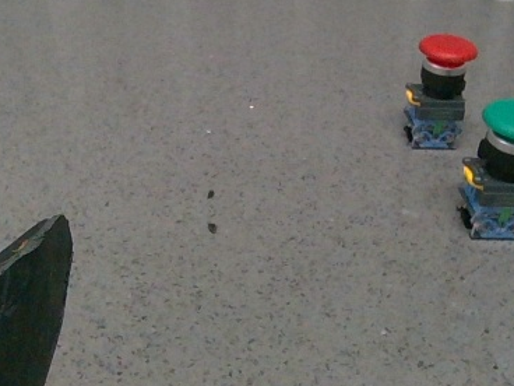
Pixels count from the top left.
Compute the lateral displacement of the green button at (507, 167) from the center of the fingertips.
Looks like 5.3 inches to the right.
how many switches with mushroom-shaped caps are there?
there are two
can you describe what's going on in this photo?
two push-button switches, one with a red cap and one with a green cap, stand on a speckled grey surface at the right side. the green one is partly cut off by the edge of the photo. a dark gripper finger pokes in at the lower left, and most of the surface is empty.
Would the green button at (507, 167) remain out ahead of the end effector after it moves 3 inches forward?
Yes
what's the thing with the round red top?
it's a mushroom-style push button switch.
